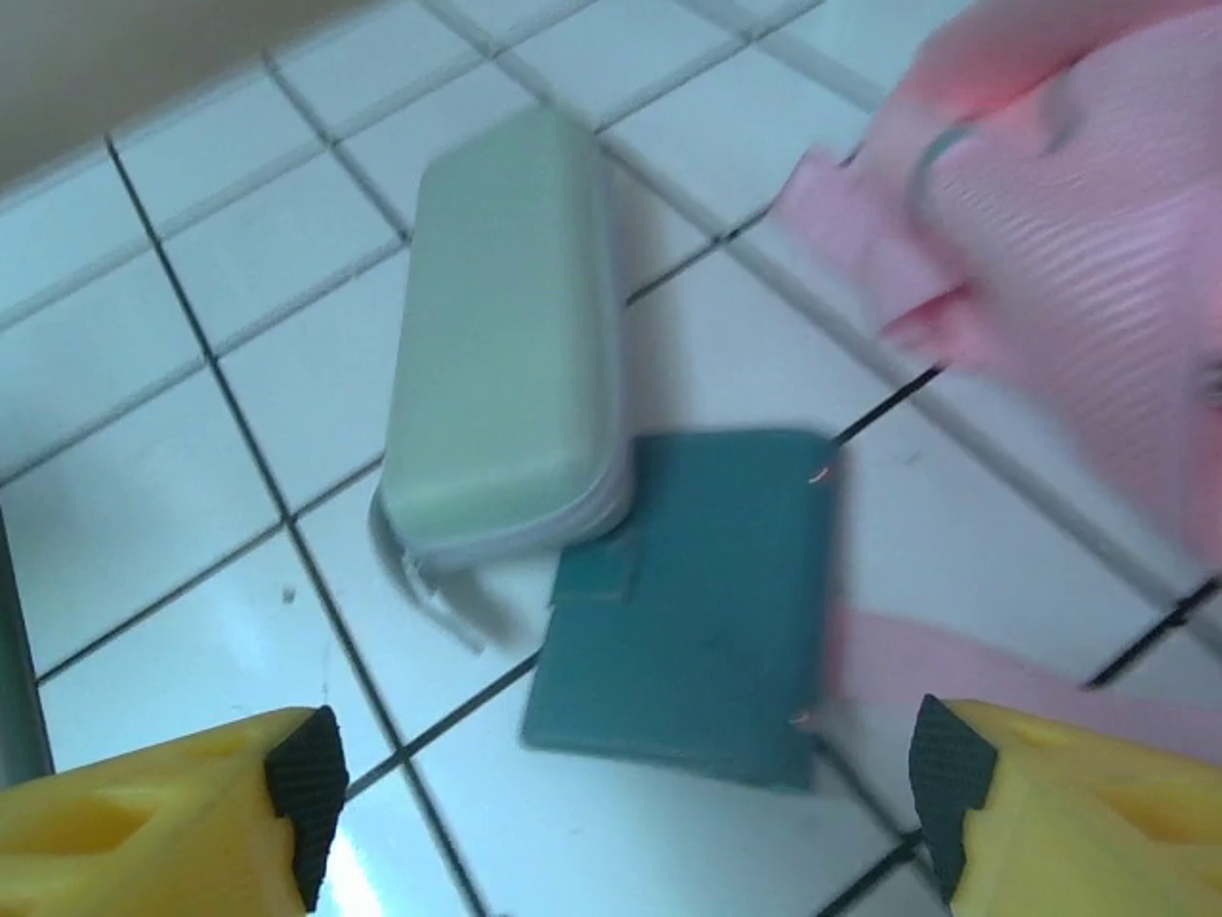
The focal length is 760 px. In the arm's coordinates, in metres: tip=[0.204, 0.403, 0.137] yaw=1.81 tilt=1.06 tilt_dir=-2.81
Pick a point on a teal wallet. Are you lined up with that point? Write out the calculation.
Teal wallet: at (695, 602)
Spot straight below the gripper: (704, 857)
Offset right in the image ≈ 0.004 m
Offset up in the image ≈ 0.062 m
Image right, in the arm's axes = (cos(yaw), sin(yaw)) = (cos(1.81), sin(1.81)) = (-0.237, 0.972)
Image up, in the arm's axes = (-sin(yaw), cos(yaw)) = (-0.972, -0.237)
Move = offset right * image right + offset up * image up = 0.004 * (-0.237, 0.972) + 0.062 * (-0.972, -0.237) = (-0.061, -0.011) m
Goal = tip + move = (0.204, 0.403) + (-0.061, -0.011) = (0.143, 0.392) m
Distance to move = sqrt((-0.061)^2 + (-0.011)^2) = 0.062 m
Lined up (within 0.02 m)? 0.062 >= 0.02, so no
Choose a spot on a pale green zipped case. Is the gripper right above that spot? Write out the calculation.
Pale green zipped case: at (506, 362)
Spot straight below the gripper: (704, 857)
Offset right in the image ≈ -0.046 m
Offset up in the image ≈ 0.132 m
Image right, in the arm's axes = (cos(yaw), sin(yaw)) = (cos(1.81), sin(1.81)) = (-0.237, 0.972)
Image up, in the arm's axes = (-sin(yaw), cos(yaw)) = (-0.972, -0.237)
Move = offset right * image right + offset up * image up = -0.046 * (-0.237, 0.972) + 0.132 * (-0.972, -0.237) = (-0.117, -0.076) m
Goal = tip + move = (0.204, 0.403) + (-0.117, -0.076) = (0.087, 0.327) m
Distance to move = sqrt((-0.117)^2 + (-0.076)^2) = 0.140 m
Lined up (within 0.02 m)? 0.140 >= 0.02, so no
